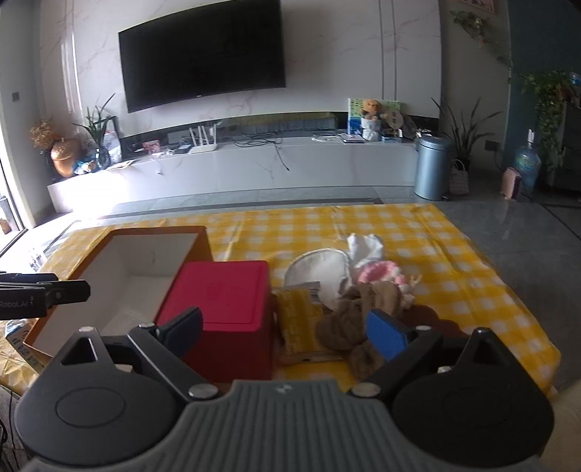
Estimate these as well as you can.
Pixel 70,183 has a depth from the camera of 1.8 meters.
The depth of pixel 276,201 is 1.7 meters.
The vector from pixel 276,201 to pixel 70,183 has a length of 1.8 meters.
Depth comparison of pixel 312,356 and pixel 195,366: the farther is pixel 312,356.
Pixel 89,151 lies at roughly 1.9 meters from the camera.
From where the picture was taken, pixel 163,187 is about 1.9 meters away.
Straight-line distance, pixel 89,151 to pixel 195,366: 2.6 meters.
